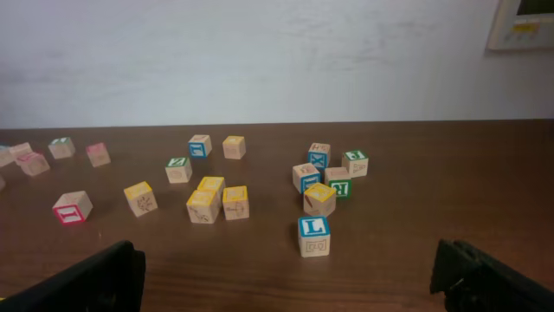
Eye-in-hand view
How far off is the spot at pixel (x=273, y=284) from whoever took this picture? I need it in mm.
~280 mm.
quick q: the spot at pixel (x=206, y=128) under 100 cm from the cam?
Yes.
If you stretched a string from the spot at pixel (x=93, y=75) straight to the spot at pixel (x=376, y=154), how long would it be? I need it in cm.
~62.7 cm.
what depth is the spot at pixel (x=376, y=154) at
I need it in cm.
~49.1 cm.
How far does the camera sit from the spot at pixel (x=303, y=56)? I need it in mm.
~571 mm.
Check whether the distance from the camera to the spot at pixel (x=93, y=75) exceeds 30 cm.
Yes.
